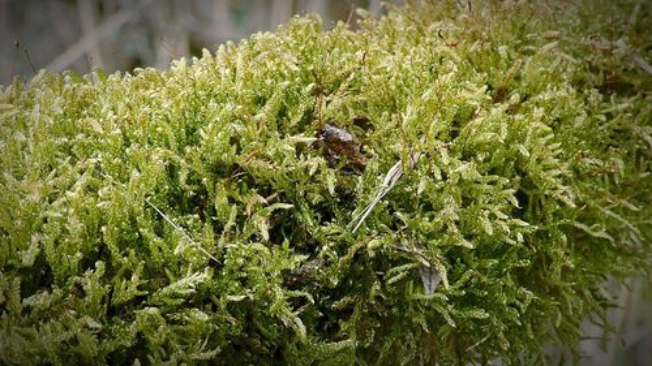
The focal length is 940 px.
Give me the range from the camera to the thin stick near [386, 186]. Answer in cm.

42.8 cm

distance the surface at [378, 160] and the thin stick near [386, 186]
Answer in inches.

0.7 in

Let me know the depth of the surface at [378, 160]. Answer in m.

0.440 m

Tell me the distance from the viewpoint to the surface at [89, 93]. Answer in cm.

45.4 cm

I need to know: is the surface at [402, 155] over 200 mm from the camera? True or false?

true

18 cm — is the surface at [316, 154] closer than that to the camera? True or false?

false

